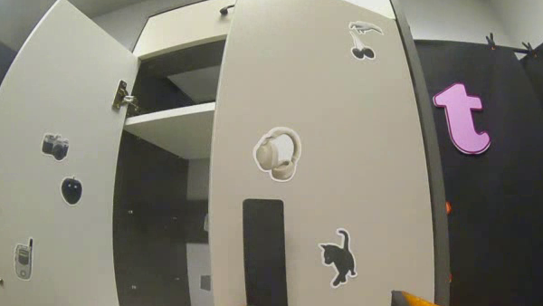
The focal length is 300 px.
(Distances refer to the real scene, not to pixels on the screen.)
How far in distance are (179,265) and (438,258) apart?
1.960 ft

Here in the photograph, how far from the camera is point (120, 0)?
143.7cm

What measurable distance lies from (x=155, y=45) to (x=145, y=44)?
0.114 feet

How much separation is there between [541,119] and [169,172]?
133.4 centimetres

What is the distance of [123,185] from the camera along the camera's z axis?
51.0 cm

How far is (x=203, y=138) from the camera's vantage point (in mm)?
609

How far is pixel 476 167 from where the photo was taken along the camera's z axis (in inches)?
32.43

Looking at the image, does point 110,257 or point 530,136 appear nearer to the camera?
point 110,257

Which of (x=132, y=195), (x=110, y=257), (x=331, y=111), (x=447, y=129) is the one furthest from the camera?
(x=447, y=129)

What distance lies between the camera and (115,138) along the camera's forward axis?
0.490 metres

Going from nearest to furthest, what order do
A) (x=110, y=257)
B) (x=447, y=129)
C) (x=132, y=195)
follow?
1. (x=110, y=257)
2. (x=132, y=195)
3. (x=447, y=129)

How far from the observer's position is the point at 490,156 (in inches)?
32.13

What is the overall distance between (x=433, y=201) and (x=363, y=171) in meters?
0.124

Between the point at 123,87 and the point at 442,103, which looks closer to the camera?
the point at 123,87

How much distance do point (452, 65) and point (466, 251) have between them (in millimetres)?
839

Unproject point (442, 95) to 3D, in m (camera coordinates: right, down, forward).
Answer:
(0.640, -0.269, 0.951)

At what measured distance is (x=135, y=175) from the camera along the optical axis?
1.799 ft

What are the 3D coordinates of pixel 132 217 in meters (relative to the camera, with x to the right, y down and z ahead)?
(-0.285, 0.138, 0.523)

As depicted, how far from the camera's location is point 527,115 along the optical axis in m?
0.803

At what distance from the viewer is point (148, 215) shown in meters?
0.575

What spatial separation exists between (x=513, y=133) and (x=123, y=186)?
123.9 cm

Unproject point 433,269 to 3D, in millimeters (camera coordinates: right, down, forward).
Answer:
(214, 176, 314)

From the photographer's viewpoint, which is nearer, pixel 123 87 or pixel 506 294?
pixel 123 87
